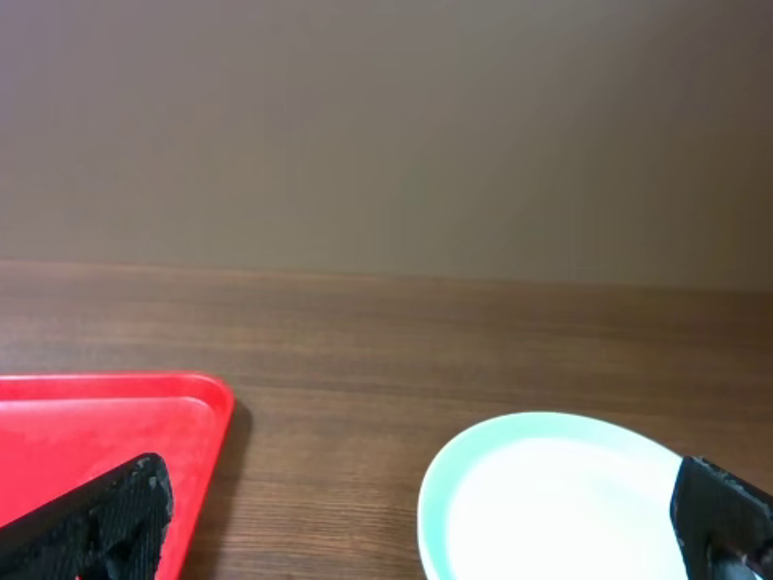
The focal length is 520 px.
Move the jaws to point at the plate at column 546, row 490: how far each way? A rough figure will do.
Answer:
right by 3 in, down by 7 in
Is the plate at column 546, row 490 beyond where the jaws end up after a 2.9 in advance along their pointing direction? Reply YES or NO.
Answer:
YES
